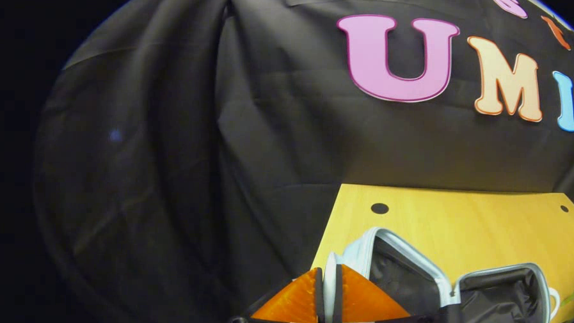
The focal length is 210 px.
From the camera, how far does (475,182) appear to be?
0.46 meters

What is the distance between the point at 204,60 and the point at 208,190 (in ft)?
1.51

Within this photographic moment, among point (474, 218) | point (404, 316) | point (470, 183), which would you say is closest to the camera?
point (404, 316)

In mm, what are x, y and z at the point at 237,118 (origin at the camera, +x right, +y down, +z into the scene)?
(-168, -162, 649)

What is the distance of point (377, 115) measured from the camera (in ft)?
1.71

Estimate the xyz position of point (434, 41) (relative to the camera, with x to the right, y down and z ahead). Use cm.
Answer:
(33.5, -36.4, 33.1)

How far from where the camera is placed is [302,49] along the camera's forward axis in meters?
0.51

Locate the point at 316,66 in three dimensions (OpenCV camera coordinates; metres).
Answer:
(0.067, -0.307, 0.518)

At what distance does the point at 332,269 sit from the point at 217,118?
2.097 feet

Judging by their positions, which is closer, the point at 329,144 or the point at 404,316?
the point at 404,316

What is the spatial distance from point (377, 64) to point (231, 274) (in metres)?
0.92

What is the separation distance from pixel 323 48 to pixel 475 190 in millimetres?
718

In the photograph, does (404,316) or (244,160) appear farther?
(244,160)

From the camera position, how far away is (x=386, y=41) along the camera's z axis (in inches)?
15.70

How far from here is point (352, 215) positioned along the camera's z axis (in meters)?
0.52

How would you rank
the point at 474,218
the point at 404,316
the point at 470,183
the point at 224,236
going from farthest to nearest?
1. the point at 224,236
2. the point at 470,183
3. the point at 474,218
4. the point at 404,316

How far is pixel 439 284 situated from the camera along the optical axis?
207mm

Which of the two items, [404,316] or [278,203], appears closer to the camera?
[404,316]

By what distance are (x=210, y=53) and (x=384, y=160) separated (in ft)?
2.24

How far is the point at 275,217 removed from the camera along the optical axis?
779 millimetres

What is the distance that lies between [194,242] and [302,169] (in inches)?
17.57

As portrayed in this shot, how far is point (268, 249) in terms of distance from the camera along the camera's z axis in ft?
2.64

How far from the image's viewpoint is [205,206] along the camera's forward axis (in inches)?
23.60
